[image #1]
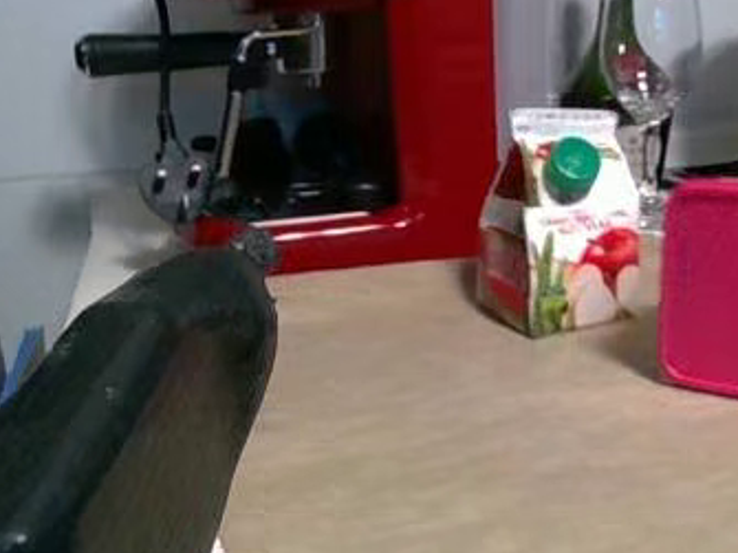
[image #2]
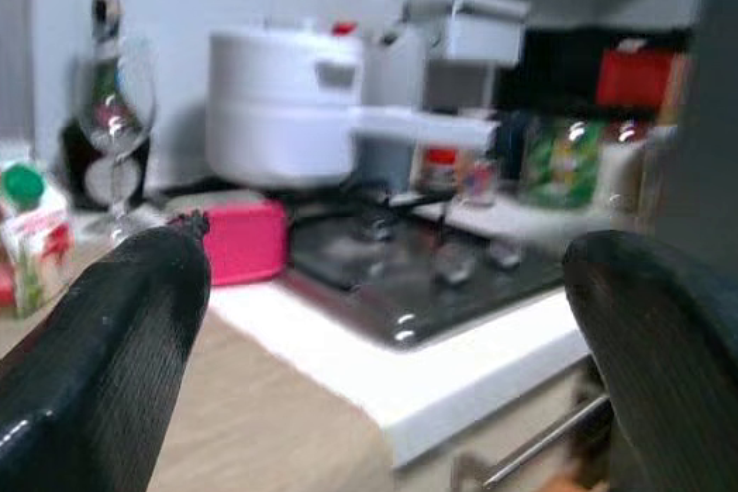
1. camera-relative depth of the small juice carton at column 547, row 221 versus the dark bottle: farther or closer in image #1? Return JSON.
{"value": "closer"}
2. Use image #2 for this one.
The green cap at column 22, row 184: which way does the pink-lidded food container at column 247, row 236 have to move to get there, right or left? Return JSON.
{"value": "left"}
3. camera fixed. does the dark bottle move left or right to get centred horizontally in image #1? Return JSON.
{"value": "left"}
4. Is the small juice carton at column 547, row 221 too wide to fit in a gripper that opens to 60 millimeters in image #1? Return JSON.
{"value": true}
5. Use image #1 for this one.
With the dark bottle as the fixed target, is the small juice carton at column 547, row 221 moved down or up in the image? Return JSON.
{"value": "up"}
